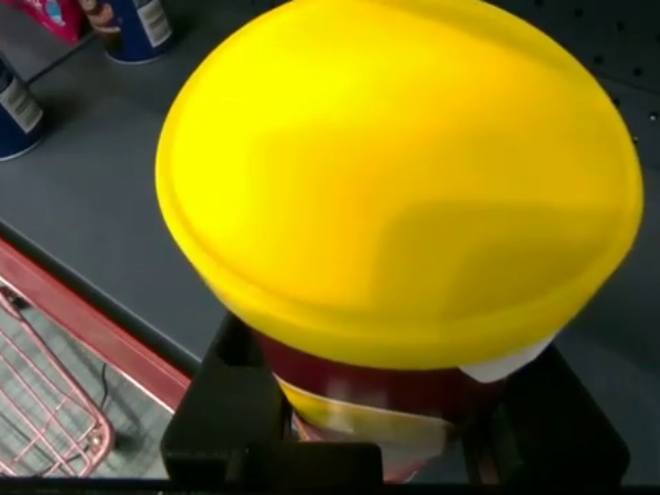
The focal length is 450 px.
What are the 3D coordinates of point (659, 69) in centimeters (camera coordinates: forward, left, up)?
(28.1, -20.7, 11.2)

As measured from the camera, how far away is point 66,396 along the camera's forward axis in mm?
1161

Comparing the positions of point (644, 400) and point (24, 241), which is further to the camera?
point (24, 241)

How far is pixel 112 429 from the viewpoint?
1088 millimetres

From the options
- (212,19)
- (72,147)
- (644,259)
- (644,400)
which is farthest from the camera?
(212,19)

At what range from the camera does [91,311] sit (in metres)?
0.281

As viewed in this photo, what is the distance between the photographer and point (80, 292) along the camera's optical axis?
289 mm

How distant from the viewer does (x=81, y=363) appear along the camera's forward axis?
119.9cm

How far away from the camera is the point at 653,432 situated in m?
0.235

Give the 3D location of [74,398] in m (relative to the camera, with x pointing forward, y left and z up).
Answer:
(1.162, 0.658, -0.390)

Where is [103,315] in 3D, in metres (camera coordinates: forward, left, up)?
(0.278, 0.139, -0.042)

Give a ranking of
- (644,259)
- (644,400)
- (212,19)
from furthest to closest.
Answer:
(212,19) > (644,259) > (644,400)

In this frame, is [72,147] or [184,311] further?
[72,147]

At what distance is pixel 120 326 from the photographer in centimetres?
27.8

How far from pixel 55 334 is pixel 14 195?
1079mm

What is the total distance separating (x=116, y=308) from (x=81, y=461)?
106.5cm

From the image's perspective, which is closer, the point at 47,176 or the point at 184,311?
the point at 184,311

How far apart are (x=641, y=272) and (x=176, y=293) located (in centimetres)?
29.5

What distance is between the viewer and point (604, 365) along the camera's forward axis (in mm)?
254

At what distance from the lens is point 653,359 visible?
0.838 feet

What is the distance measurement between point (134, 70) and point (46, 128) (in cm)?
9.1

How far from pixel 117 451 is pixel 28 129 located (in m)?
1.026

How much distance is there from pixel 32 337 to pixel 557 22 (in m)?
1.396
